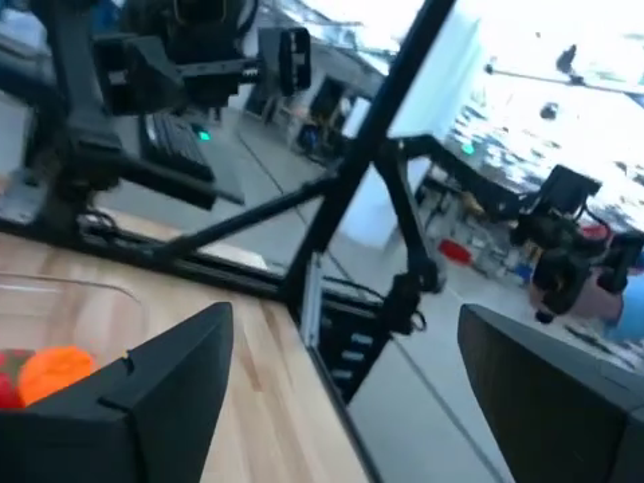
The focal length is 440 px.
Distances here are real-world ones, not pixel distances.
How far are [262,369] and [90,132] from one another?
36.3 cm

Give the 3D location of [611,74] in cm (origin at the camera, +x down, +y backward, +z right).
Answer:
(-139.6, -368.4, 241.1)

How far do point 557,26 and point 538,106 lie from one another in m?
0.733

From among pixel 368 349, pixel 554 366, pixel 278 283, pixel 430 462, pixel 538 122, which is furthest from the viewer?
pixel 538 122

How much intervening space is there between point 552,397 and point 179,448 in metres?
0.064

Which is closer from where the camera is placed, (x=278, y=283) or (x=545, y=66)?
(x=278, y=283)

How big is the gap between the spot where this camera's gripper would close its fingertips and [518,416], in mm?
43

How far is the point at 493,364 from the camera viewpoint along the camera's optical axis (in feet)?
0.298

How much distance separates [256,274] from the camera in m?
0.745

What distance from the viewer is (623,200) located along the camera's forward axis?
3.470 m

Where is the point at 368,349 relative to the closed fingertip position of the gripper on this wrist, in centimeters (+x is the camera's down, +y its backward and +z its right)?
(18.9, -73.5, 8.2)

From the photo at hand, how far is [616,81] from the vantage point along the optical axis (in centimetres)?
365.8

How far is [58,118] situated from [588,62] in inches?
173.68

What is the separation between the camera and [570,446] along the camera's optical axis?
0.069m

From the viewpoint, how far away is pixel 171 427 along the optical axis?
69 millimetres

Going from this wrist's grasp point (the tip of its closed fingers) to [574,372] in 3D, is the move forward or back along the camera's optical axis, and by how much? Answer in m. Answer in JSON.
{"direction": "back", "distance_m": 0.039}

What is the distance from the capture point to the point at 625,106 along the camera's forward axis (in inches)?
139.87

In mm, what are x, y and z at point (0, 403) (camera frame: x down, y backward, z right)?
(114, -295, -227)

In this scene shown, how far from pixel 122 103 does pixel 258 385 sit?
1.100ft

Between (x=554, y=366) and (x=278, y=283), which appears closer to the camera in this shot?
(x=554, y=366)

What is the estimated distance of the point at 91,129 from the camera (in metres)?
0.526

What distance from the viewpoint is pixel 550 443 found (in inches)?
2.91

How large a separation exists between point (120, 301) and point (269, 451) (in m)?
0.260

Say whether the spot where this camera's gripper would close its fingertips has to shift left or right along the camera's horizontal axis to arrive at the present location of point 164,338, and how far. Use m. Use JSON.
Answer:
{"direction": "left", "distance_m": 0.037}

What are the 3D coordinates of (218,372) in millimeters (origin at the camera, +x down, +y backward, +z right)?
(28, -92, -22)

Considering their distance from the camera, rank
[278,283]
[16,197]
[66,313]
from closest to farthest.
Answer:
1. [66,313]
2. [16,197]
3. [278,283]

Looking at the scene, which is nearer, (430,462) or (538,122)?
(430,462)
